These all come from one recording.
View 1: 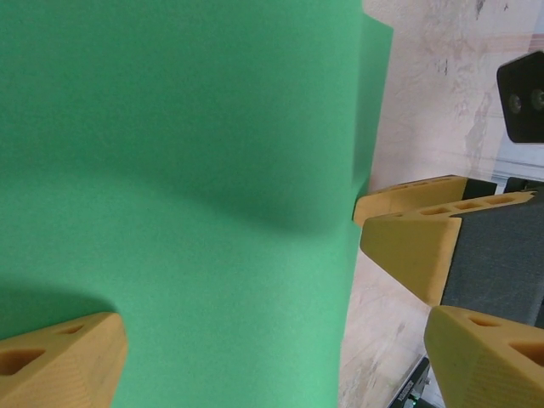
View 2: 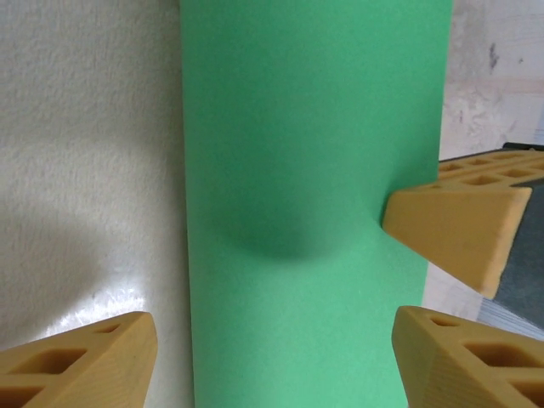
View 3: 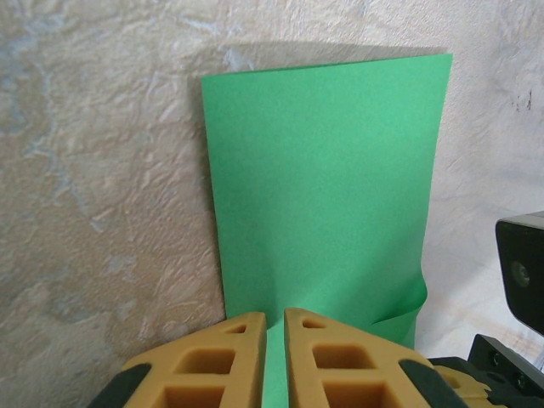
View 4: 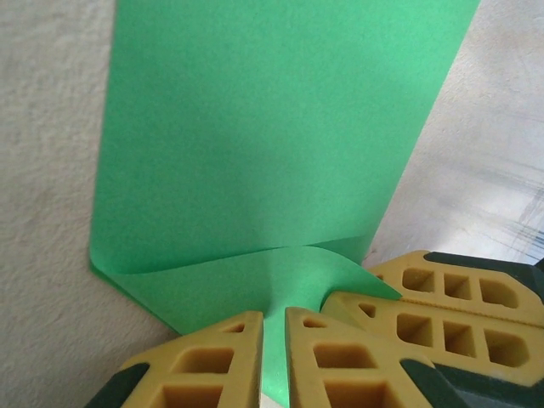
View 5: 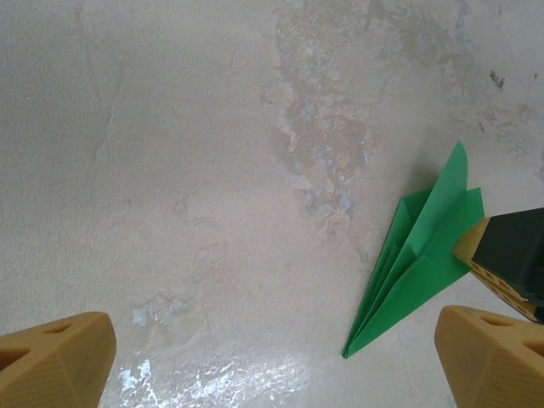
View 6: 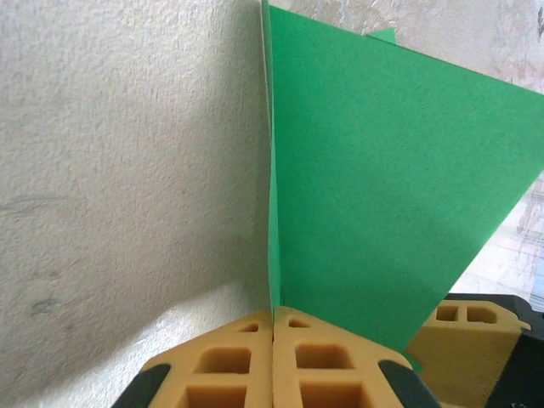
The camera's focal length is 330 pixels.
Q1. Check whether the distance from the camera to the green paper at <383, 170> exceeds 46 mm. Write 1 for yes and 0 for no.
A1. 1

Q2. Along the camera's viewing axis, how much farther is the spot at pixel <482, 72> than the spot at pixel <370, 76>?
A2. Roughly 126 mm.

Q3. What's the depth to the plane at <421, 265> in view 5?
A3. It's roughly 269 mm from the lens.

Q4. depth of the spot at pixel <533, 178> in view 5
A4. About 408 mm.

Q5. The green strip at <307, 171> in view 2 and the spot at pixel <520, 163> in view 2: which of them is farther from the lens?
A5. The spot at pixel <520, 163> in view 2 sits farther back.

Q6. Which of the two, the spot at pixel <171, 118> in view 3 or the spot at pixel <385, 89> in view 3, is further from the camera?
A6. The spot at pixel <385, 89> in view 3, I'd say.

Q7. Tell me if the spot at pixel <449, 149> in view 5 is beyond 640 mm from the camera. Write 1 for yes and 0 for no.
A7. 0

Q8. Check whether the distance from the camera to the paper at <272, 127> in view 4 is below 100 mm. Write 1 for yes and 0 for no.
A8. 1

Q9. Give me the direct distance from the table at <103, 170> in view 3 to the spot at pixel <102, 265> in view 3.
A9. Straight line: 18 mm.

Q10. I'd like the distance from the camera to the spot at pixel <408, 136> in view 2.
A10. Close to 107 mm.

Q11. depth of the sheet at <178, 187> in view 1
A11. Its depth is about 98 mm.

